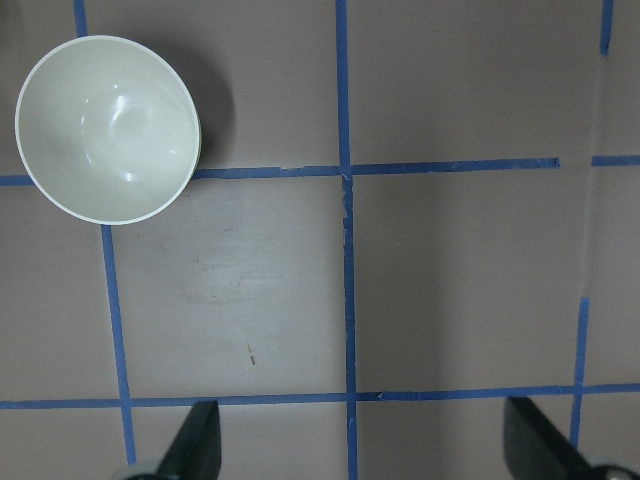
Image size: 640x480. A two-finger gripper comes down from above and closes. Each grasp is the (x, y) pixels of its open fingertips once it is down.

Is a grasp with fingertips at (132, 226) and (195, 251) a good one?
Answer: No

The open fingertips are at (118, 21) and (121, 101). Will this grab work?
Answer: Yes

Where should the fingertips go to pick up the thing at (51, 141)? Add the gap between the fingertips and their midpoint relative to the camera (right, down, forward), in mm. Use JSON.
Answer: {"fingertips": [[124, 120], [127, 31]], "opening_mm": 74, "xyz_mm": [-170, -143, 400]}

